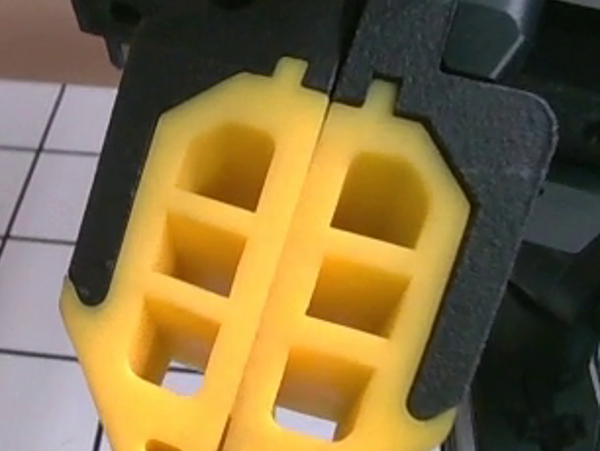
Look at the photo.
Question: Identify whichever of the surface at (67, 422) and the surface at (369, 69) lies farther from the camera.
Answer: the surface at (67, 422)

Question: Can you tell me whether the surface at (524, 361) or the surface at (436, 104) is closer to the camera?
Answer: the surface at (436, 104)

Question: What margin of depth does the surface at (20, 338) have over the surface at (153, 206)?
Answer: 38.4 cm

Question: How far apart, point to point, are the surface at (524, 361) and the surface at (436, 104)?
Answer: 39.8 cm

Question: depth of the surface at (581, 367)
Answer: 47.0 cm

Question: Using depth, how far is the surface at (153, 206) from the surface at (67, 422)?
Answer: 38.4 cm

